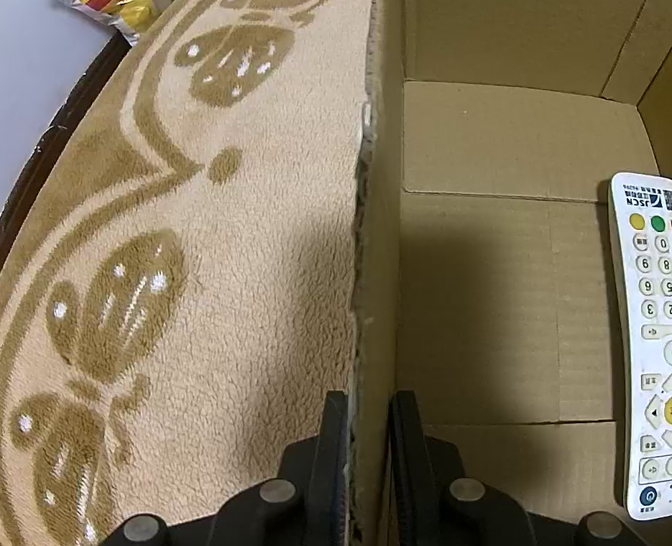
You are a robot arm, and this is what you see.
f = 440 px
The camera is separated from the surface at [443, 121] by 8.0 inches.
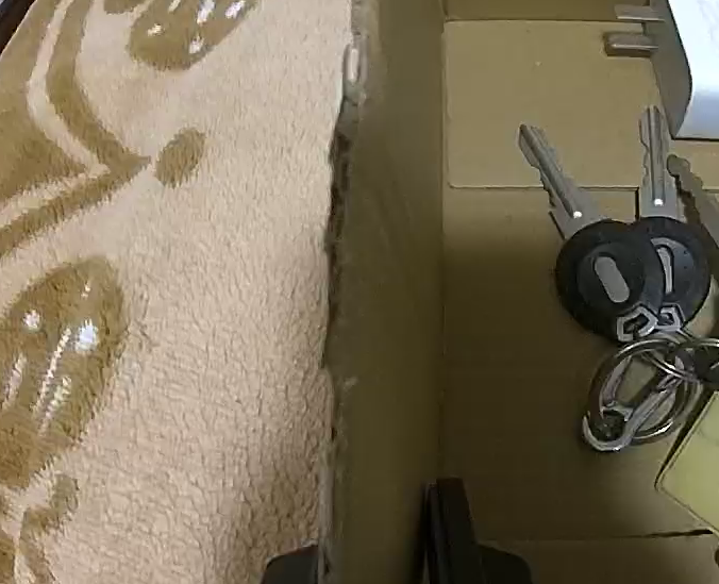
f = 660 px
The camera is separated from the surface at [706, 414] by 5.7 inches.
